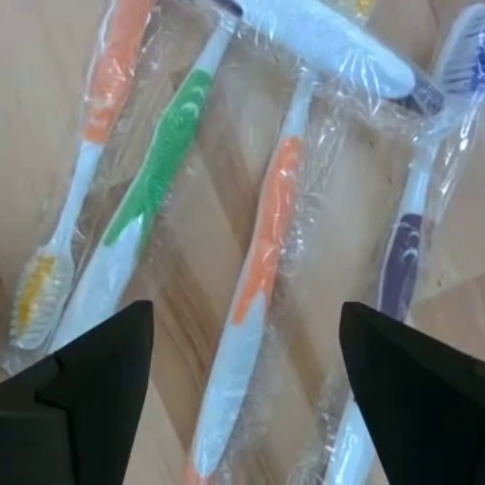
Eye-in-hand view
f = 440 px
Placing a thin print of this photo face down on a lightbox and looking down through the paper, which side would the handle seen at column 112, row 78 appear on: left or right?
Answer: right
Moving the handle which way, left or right, would make it less off-centre in the picture?
Answer: right
